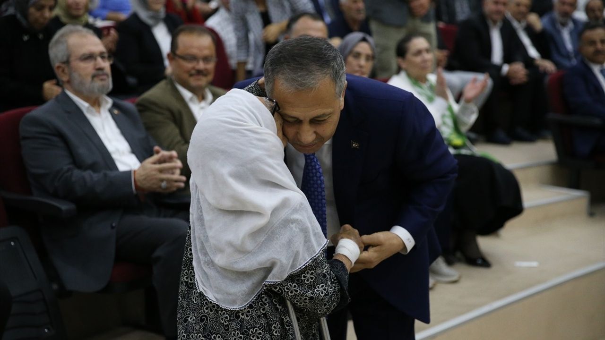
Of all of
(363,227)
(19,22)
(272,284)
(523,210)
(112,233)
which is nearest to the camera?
(272,284)

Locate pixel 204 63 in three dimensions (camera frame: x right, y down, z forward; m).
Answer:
(-0.45, -0.49, 6.39)

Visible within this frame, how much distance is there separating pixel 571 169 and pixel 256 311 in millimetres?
7719

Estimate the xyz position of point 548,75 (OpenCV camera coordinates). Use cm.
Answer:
(208, -80, 1170)

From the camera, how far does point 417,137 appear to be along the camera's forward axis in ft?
11.0

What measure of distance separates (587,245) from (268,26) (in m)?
2.50

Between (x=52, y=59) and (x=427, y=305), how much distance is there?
102 inches

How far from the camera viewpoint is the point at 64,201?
4.95m

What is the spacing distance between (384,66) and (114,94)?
2536 millimetres

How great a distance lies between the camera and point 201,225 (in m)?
2.66

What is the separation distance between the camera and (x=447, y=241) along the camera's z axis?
692cm

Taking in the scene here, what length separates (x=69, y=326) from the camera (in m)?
5.71

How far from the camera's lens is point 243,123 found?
245cm

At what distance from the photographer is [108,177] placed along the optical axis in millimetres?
5070

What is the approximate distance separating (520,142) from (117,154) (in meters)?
6.26

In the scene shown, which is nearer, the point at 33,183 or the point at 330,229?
the point at 330,229

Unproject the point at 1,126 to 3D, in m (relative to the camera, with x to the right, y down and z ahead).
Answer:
(-1.14, -0.17, 5.23)

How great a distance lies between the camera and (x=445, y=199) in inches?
139

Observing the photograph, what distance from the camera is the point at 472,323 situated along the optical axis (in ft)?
18.1

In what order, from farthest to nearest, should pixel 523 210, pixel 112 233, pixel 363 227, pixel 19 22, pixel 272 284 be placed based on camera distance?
1. pixel 523 210
2. pixel 19 22
3. pixel 112 233
4. pixel 363 227
5. pixel 272 284

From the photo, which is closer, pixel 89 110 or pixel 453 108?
pixel 89 110

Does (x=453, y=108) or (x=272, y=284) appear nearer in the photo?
(x=272, y=284)

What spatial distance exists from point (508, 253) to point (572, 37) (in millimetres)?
6160
